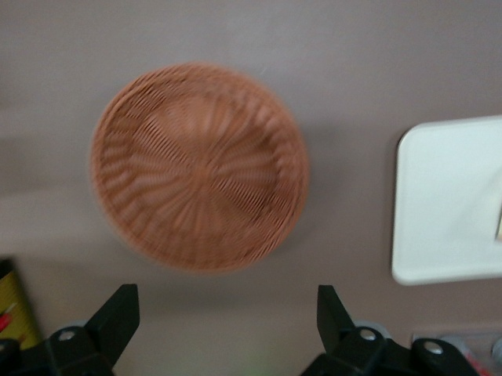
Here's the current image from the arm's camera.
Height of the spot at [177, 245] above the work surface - 29 millimeters
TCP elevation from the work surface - 310 millimeters
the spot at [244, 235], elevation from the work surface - 26 millimeters
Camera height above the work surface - 447 millimeters
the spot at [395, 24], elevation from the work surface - 0 millimeters
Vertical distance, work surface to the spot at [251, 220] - 18 millimeters
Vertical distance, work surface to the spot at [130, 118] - 31 millimeters
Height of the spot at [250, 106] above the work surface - 25 millimeters
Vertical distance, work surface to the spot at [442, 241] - 0 millimeters
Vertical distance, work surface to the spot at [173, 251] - 38 millimeters
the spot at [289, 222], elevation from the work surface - 58 millimeters
